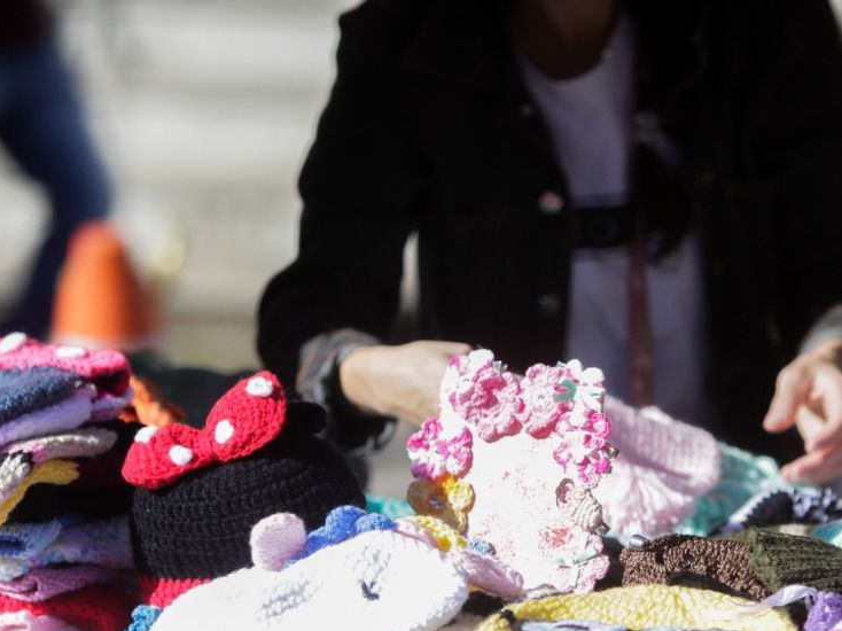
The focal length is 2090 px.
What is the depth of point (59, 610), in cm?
148.6
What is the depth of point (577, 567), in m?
1.42
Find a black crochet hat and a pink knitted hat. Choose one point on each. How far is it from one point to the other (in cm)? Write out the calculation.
Black crochet hat: at (227, 485), depth ≈ 139.9 cm
Pink knitted hat: at (520, 465), depth ≈ 145.3 cm
Gap across the image ≈ 19.7 cm
Depth gap = 145.3 - 139.9 = 5.4 cm
Straight-line distance = √(gap across the image² + depth gap²) = √(19.7² + 5.4²) = 20.4 cm
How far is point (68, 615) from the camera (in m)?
1.49
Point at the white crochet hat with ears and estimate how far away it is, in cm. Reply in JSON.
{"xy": [311, 607], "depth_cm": 126.4}
